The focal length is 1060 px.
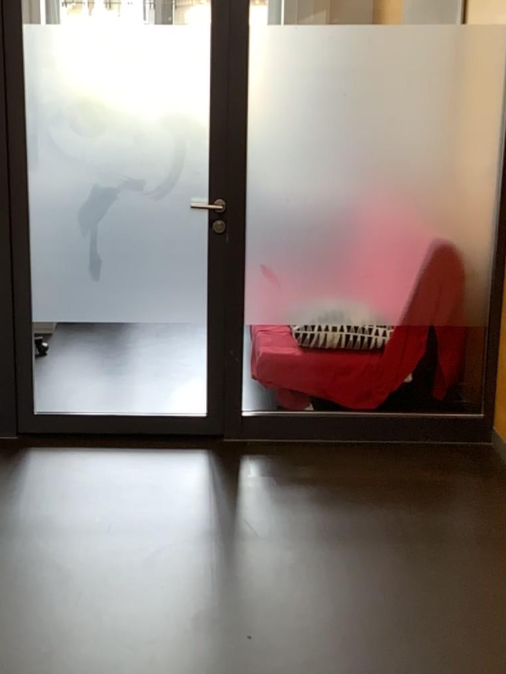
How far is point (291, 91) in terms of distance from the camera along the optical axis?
4.27m

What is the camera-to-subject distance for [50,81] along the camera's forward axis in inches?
167

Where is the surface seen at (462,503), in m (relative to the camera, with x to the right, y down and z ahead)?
(0.77, 0.61, 4.02)

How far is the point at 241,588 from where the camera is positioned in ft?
11.0

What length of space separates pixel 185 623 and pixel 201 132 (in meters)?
2.05

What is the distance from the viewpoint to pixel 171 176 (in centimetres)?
436

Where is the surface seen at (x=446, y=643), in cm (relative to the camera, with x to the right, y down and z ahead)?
(54, 86, 305)

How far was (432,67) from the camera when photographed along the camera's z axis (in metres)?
4.26

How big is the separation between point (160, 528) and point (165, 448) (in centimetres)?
72

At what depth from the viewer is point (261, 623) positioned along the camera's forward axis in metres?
3.14

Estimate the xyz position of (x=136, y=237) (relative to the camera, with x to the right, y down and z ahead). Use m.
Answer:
(-0.49, -0.42, 4.42)

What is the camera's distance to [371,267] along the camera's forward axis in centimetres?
449

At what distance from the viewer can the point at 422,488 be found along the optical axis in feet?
13.6

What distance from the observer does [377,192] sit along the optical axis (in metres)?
4.39
